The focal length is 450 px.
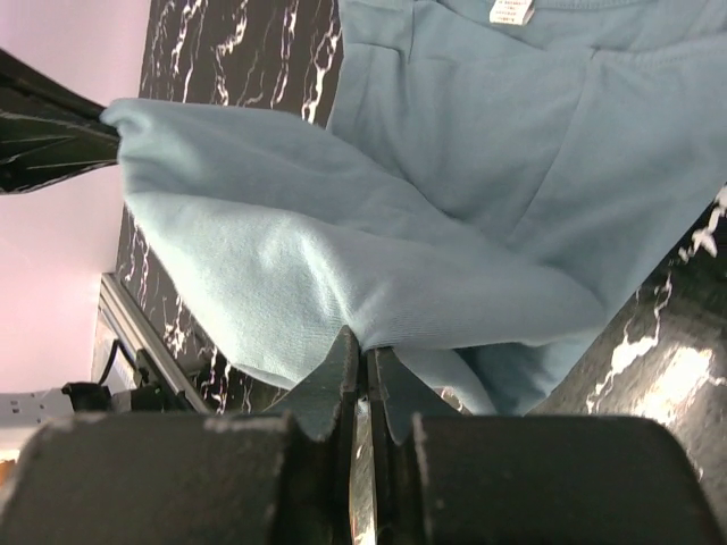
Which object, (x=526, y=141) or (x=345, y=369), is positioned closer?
(x=345, y=369)

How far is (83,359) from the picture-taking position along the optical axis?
894mm

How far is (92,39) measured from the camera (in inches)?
24.29

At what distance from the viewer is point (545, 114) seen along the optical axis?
0.260 m

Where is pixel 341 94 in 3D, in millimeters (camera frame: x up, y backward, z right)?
(143, -347, -21)

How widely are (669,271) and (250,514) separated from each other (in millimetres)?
262

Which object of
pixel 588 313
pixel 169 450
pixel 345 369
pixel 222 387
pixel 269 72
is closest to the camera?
pixel 169 450

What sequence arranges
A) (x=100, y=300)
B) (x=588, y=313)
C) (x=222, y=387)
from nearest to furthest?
(x=588, y=313) → (x=222, y=387) → (x=100, y=300)

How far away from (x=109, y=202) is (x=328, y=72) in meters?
0.538

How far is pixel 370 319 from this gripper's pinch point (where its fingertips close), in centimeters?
1.0

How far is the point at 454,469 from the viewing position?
31mm

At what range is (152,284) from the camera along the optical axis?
676 mm

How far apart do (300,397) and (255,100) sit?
0.447 meters

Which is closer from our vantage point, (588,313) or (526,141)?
(588,313)

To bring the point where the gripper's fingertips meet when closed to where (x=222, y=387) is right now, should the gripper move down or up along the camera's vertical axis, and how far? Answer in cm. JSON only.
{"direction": "down", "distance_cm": 11.9}

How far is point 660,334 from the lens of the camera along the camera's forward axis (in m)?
0.236

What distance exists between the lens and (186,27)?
55.2 cm

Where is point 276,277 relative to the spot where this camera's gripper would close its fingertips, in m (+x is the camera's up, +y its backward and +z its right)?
(0.019, -0.026, -0.034)

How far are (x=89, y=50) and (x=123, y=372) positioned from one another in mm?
510

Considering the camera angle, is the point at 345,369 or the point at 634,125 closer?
the point at 345,369

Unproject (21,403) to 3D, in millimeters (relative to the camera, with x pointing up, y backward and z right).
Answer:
(-141, -490, -387)

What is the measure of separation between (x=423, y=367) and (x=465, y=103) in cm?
20.3

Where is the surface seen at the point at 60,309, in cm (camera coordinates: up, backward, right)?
(-5.9, -81.3, -56.7)

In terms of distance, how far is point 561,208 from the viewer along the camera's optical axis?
25.6 centimetres

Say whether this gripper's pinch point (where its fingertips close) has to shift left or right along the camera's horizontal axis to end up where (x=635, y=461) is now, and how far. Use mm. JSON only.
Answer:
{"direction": "right", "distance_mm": 21}

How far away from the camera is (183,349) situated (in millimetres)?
622

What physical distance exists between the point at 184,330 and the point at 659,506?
0.649 meters
